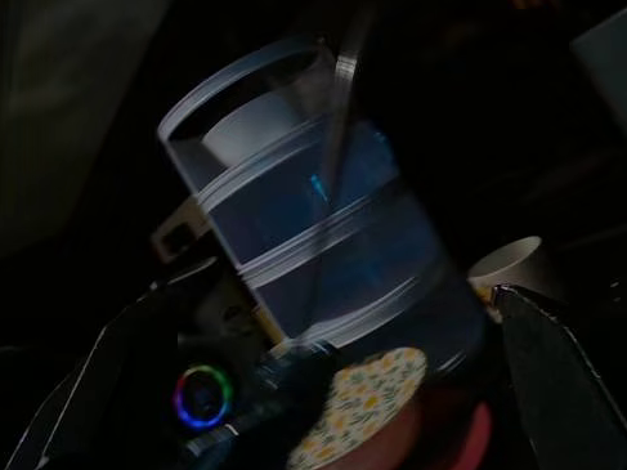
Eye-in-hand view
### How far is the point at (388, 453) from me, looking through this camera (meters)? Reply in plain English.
The point at (388, 453) sits about 0.383 m away.

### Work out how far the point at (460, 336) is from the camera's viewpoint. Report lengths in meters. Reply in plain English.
0.545 m.

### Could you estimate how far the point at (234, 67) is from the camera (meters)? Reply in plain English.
About 0.529 m.

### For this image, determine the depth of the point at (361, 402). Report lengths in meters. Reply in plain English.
0.448 m, roughly.

